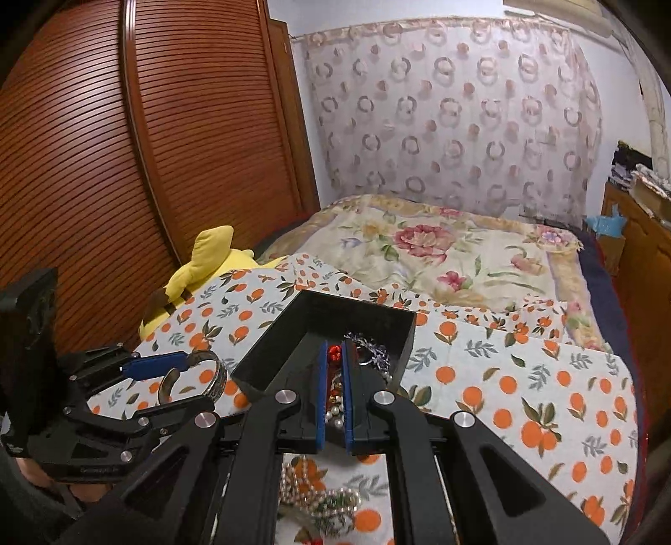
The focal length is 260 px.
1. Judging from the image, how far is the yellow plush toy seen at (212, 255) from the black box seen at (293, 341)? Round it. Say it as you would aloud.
Forty-three centimetres
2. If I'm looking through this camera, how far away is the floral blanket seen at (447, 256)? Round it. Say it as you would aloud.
Ninety centimetres
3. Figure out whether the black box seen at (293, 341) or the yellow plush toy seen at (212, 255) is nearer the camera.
The black box
